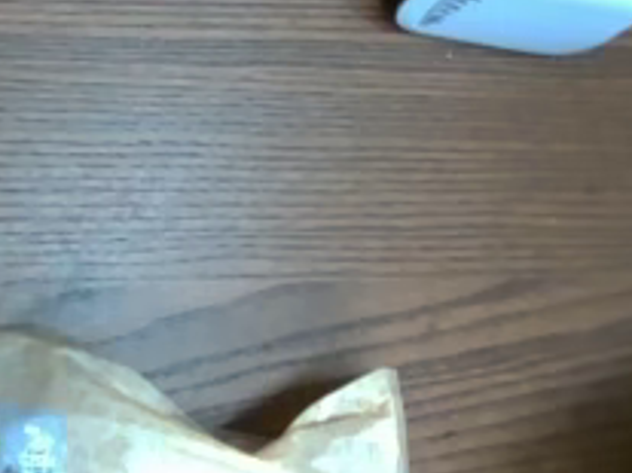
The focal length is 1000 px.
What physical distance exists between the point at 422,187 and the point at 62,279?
14.8 cm

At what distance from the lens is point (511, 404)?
0.419 m

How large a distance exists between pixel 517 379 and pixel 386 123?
11.8 centimetres

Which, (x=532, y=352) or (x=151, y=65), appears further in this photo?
(x=532, y=352)

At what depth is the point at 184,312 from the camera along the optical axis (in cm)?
37.0

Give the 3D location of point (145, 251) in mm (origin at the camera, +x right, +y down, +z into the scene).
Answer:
(-64, 6, 366)

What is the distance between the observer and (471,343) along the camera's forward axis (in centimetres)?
41.4

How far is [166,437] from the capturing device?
312 mm

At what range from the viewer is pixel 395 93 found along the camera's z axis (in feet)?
1.340

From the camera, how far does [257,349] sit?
38.0 cm

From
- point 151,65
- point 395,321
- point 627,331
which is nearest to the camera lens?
point 151,65

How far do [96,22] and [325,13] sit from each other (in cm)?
9.0

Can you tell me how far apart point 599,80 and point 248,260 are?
0.562 feet

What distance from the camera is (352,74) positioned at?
402 mm

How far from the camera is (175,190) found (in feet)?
1.220

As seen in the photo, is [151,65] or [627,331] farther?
[627,331]

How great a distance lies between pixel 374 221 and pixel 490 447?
105 mm

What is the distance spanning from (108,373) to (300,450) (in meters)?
0.069

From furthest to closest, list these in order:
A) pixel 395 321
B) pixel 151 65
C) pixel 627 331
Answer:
pixel 627 331 > pixel 395 321 > pixel 151 65

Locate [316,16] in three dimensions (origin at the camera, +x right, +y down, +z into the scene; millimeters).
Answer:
(-2, -83, 398)

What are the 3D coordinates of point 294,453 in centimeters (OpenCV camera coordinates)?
(-0.8, 7.2, 32.8)

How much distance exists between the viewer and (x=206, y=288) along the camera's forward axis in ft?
1.226

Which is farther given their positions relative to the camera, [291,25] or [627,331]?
[627,331]
